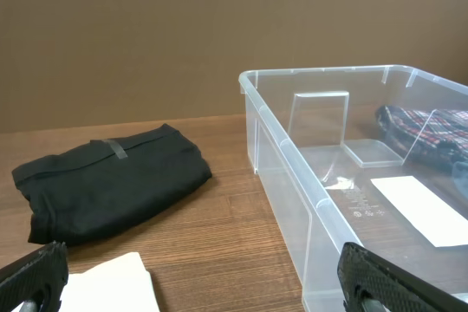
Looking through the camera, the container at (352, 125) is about 0.490 m away.
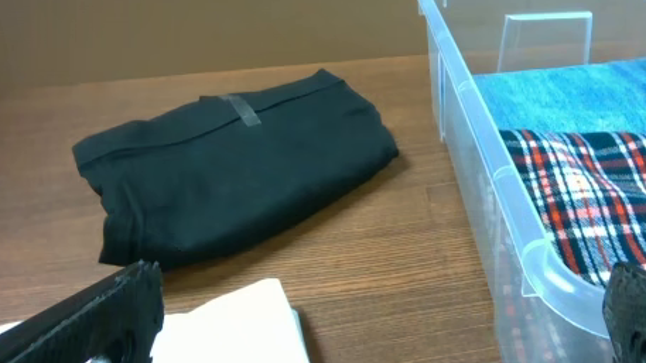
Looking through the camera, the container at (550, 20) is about 0.468 m away.
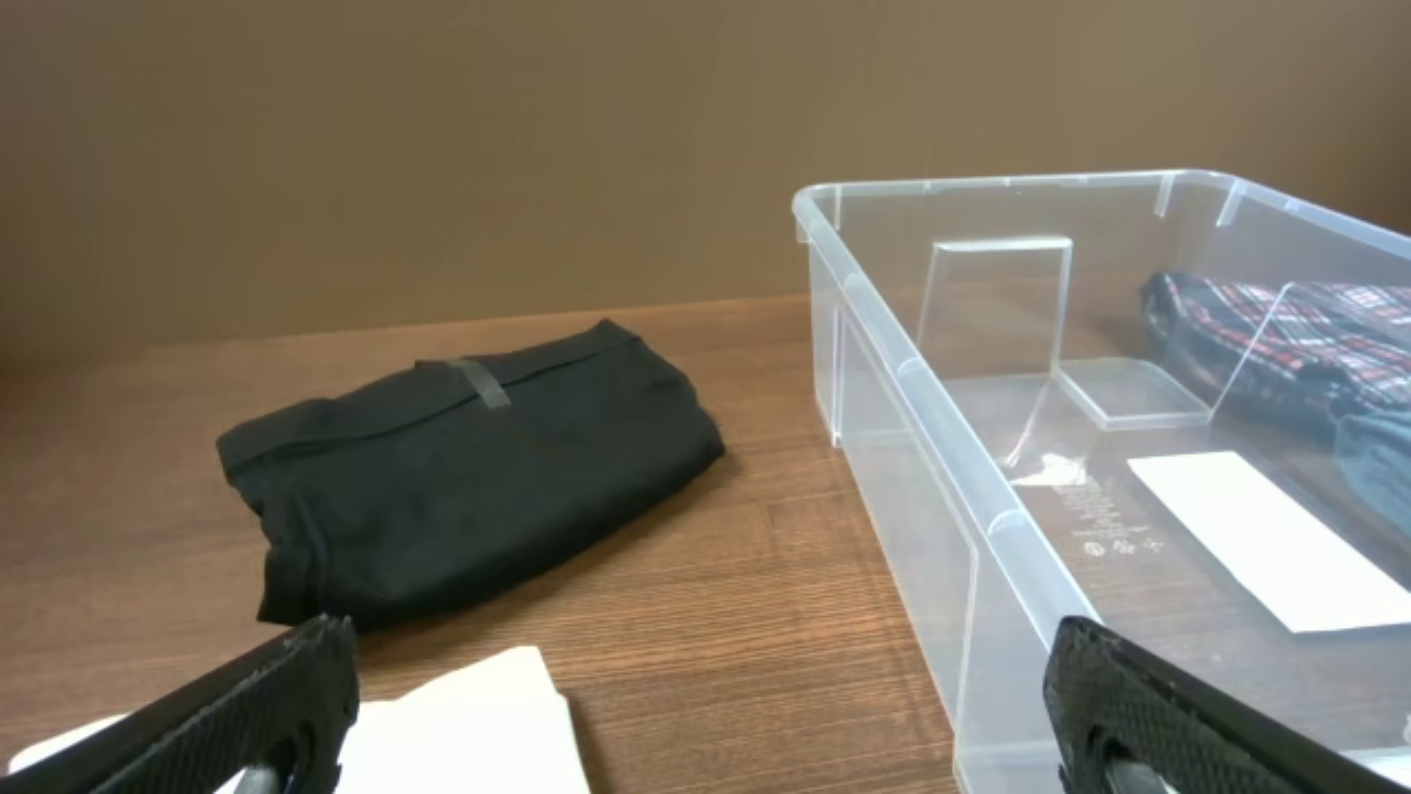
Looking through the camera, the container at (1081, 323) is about 0.491 m away.
